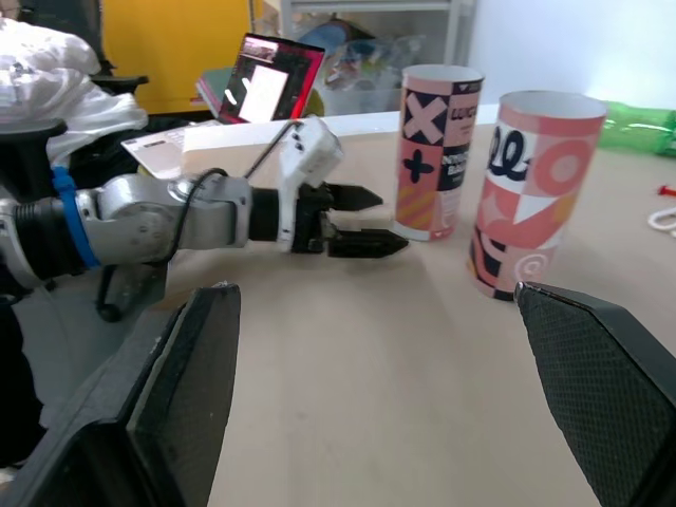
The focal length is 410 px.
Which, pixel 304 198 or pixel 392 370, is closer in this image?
pixel 392 370

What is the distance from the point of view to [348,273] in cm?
35.7

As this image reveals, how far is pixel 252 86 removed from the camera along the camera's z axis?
35.04 inches

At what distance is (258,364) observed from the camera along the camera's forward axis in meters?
0.28

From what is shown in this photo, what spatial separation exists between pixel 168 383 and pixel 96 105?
153.1 centimetres

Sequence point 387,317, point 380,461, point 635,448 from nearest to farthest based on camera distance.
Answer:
1. point 635,448
2. point 380,461
3. point 387,317

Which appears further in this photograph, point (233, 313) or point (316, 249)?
point (316, 249)

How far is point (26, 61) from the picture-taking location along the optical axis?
3.845 feet

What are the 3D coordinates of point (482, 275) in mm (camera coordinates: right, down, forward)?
(114, 17, 332)

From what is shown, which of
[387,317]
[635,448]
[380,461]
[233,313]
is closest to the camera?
[635,448]

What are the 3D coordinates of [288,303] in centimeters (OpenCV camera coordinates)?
(-4.1, 3.9, 32.5)

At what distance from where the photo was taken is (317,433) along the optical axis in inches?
9.22

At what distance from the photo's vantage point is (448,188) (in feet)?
1.25

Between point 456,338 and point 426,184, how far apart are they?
152 mm

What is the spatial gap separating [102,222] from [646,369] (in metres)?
0.35

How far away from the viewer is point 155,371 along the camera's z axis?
2.40 inches

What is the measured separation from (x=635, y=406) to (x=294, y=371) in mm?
228

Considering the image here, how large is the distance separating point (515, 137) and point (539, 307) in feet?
0.69

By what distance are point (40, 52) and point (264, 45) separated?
31.94 inches

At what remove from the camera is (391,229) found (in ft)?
1.38

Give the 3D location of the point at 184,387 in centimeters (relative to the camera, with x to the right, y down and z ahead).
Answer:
(-2.4, 2.0, 6.3)

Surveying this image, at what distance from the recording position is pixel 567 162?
264 mm

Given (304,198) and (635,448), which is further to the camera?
(304,198)
